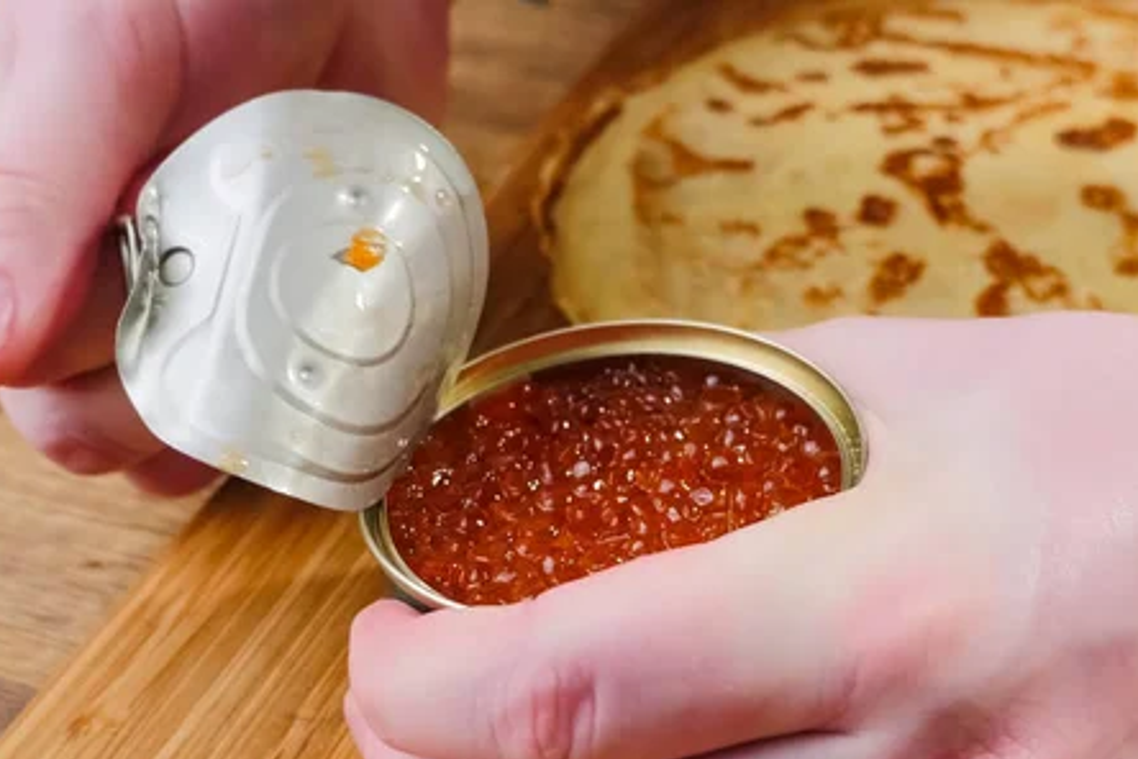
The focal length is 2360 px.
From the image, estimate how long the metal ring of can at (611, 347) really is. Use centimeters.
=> About 8.1 centimeters.
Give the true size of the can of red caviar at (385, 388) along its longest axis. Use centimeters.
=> About 12.0 centimeters.
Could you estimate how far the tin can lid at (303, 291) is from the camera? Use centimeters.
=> About 36.5 centimeters.
